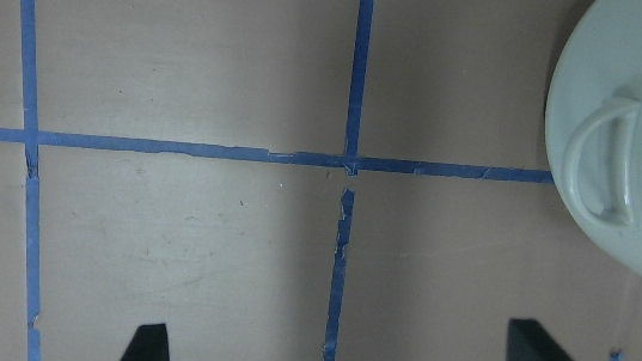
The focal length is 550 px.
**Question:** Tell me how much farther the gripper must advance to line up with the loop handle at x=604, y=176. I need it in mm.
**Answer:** 154 mm

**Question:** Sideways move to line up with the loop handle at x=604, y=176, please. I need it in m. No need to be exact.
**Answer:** right: 0.16 m

